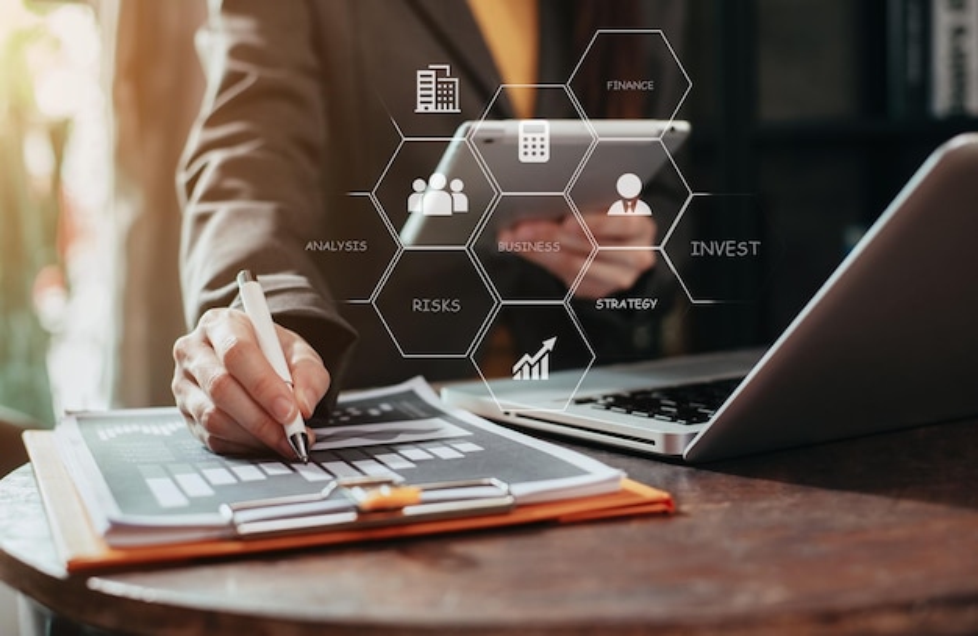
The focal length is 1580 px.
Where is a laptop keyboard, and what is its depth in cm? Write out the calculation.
Location: (667, 402)
Edges: (575, 403), (739, 383)
Apparent span = sqrt((739 - 575)^2 + (403 - 383)^2) = 165 px
True span ≈ 11.6 cm
Depth = focal length * true span / apparent span = 1580 * 11.6 / 165 = 111.1 cm
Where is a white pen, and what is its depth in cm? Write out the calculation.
Location: (271, 350)
Edges: (244, 269), (306, 461)
Apparent span = sqrt((306 - 244)^2 + (461 - 269)^2) = 202 px
True span ≈ 13.4 cm
Depth = focal length * true span / apparent span = 1580 * 13.4 / 202 = 104.8 cm
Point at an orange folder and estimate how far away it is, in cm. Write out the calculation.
Location: (103, 558)
Edges: (52, 521), (671, 511)
Apparent span = sqrt((671 - 52)^2 + (521 - 511)^2) = 619 px
True span ≈ 34.5 cm
Depth = focal length * true span / apparent span = 1580 * 34.5 / 619 = 88.1 cm
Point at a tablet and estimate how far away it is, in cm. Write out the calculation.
Location: (535, 172)
Edges: (410, 210), (688, 128)
Apparent span = sqrt((688 - 410)^2 + (210 - 128)^2) = 290 px
True span ≈ 20.5 cm
Depth = focal length * true span / apparent span = 1580 * 20.5 / 290 = 111.7 cm
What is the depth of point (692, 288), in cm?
114.3
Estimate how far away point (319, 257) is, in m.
1.151
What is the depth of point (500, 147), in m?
1.105
